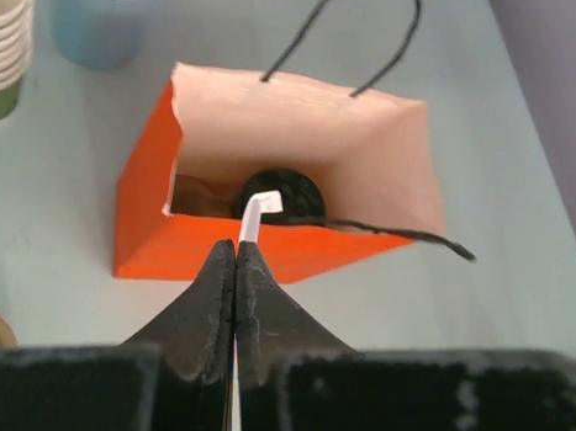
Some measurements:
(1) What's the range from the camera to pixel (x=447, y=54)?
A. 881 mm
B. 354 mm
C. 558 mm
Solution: A.
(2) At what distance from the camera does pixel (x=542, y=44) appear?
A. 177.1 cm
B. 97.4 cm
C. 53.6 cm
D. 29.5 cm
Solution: B.
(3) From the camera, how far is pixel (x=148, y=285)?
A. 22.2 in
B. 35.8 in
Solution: A.
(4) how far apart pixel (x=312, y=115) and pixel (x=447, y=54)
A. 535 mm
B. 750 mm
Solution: A.
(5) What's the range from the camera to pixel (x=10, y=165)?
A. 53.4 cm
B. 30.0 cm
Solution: A.
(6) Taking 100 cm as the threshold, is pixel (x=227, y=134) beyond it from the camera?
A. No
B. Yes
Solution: A.
